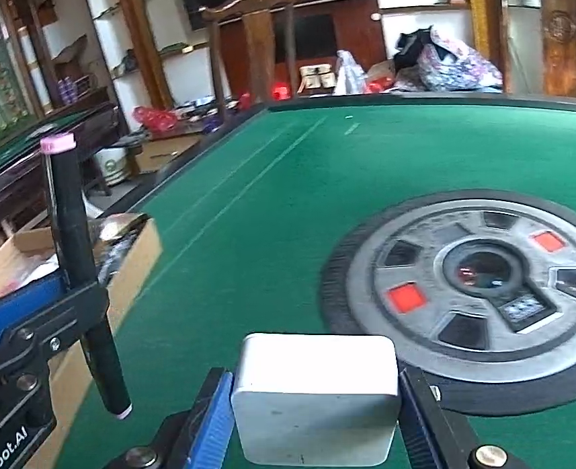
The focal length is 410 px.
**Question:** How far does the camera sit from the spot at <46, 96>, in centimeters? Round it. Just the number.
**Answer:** 292

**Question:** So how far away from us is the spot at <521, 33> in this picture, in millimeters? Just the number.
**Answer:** 1675

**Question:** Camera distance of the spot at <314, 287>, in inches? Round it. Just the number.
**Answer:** 12

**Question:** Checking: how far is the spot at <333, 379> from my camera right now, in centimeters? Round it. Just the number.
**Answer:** 11

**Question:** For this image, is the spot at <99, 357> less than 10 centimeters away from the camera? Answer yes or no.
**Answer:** No

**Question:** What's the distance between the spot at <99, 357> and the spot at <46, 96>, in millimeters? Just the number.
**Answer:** 3597

